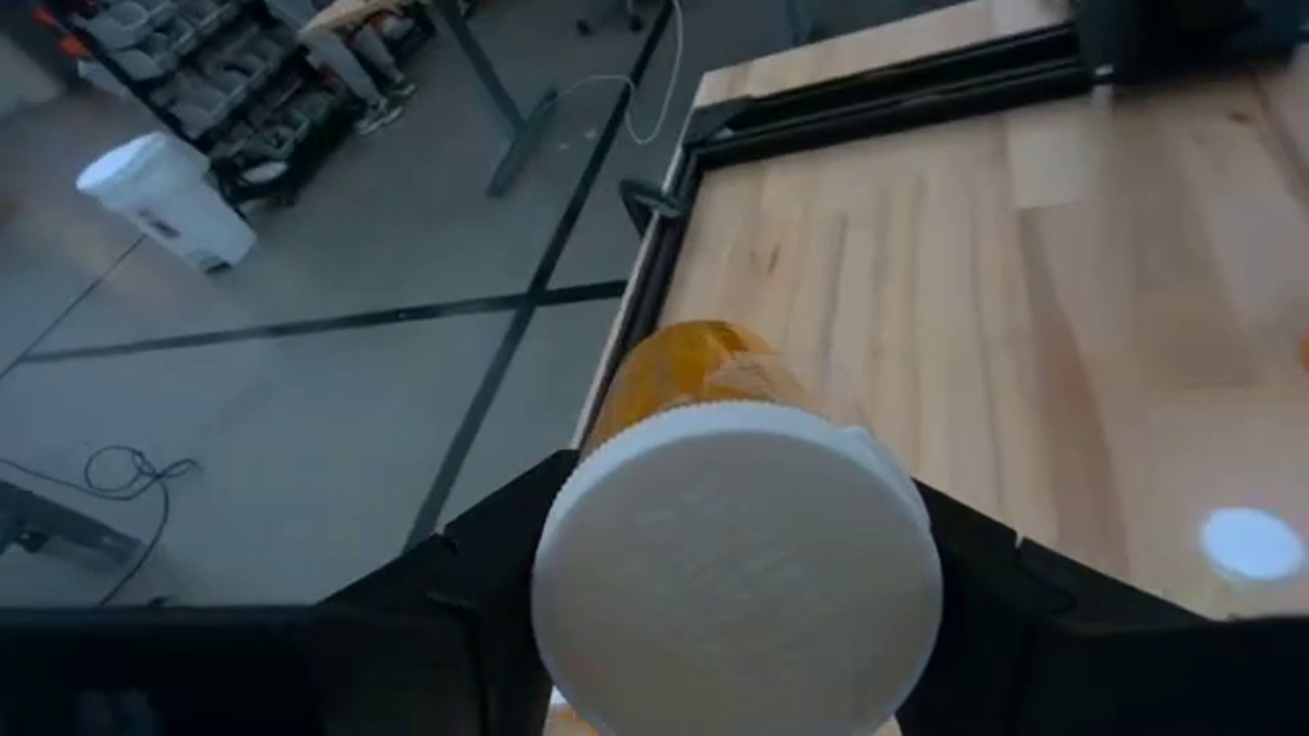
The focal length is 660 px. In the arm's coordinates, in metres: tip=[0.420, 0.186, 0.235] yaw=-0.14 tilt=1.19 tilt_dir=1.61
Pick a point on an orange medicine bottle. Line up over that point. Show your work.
Orange medicine bottle: pixel (720, 510)
Going straight down, the gripper lands at: (721, 489)
Gap right in the picture ≈ 0.011 m
Gap up in the picture ≈ -0.026 m
Picture right, in the arm's axes = (cos(yaw), sin(yaw)) = (cos(-0.14), sin(-0.14)) = (0.990, -0.140)
Picture up, in the arm's axes = (-sin(yaw), cos(yaw)) = (0.140, 0.990)
Move = gap right * picture right + gap up * picture up = 0.011 * (0.990, -0.140) + (-0.026) * (0.140, 0.990) = (0.007, -0.027) m
Target = tip + move = (0.420, 0.186) + (0.007, -0.027) = (0.427, 0.159) m
Length of the move = sqrt(0.007^2 + (-0.027)^2) = 0.028 m
Lined up already (within 0.02 m)? 0.028 >= 0.02, so no
